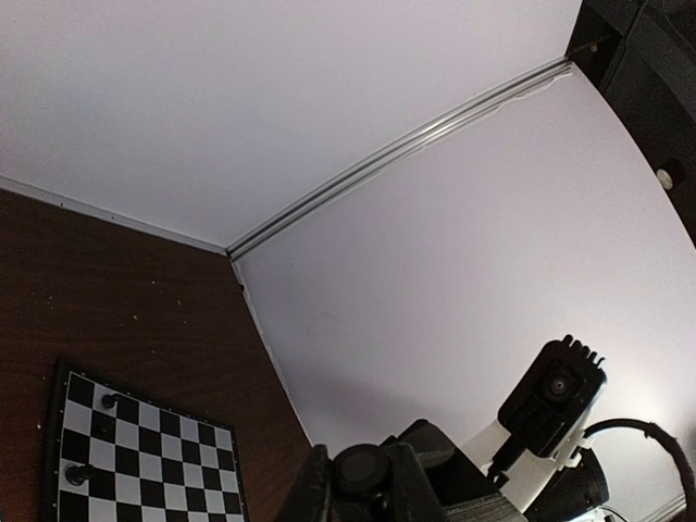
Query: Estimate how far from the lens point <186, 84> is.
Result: Depth: 39.0 cm.
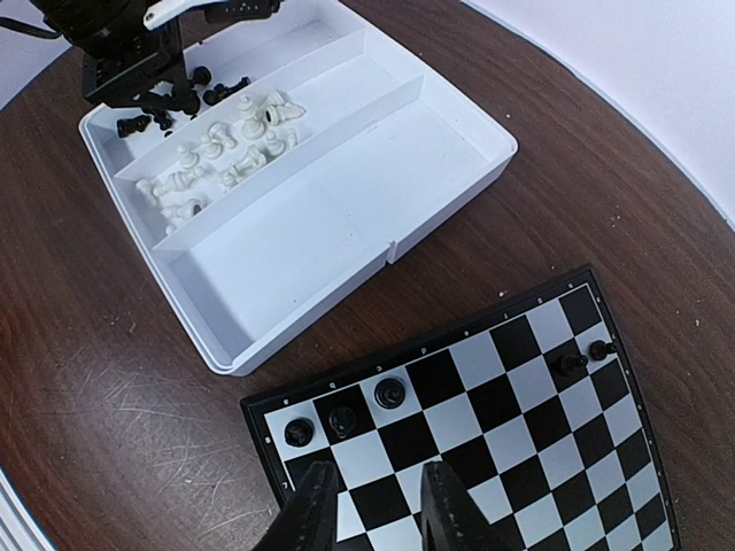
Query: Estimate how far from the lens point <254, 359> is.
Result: Depth: 22.7 cm.
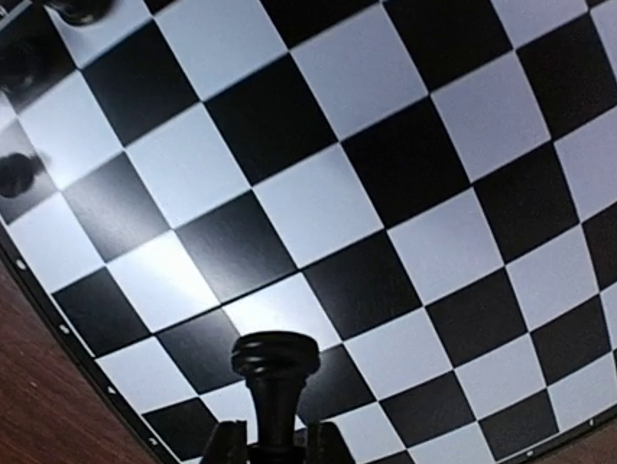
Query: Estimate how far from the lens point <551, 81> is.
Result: Depth: 13.9 cm.
